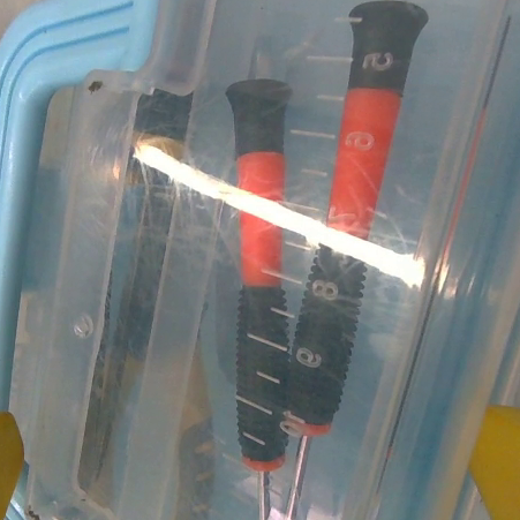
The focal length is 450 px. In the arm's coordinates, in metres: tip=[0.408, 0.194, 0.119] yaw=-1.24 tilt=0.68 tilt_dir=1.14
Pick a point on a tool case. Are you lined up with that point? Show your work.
Tool case: pixel (242, 225)
Going straight down, the gripper lands at: (302, 392)
Error right in the image ≈ -0.016 m
Error up in the image ≈ 0.045 m
Image right, in the arm's axes = (cos(yaw), sin(yaw)) = (cos(-1.24), sin(-1.24)) = (0.325, -0.946)
Image up, in the arm's axes = (-sin(yaw), cos(yaw)) = (0.946, 0.325)
Move = error right · image right + error up · image up = -0.016 · (0.325, -0.946) + 0.045 · (0.946, 0.325) = (0.037, 0.030) m
New position = tip + move = (0.408, 0.194) + (0.037, 0.030) = (0.445, 0.224) m
Length of the move = √(0.037² + 0.030²) = 0.048 m
Lined up (within 0.02 m)? 0.048 ≥ 0.02, so no
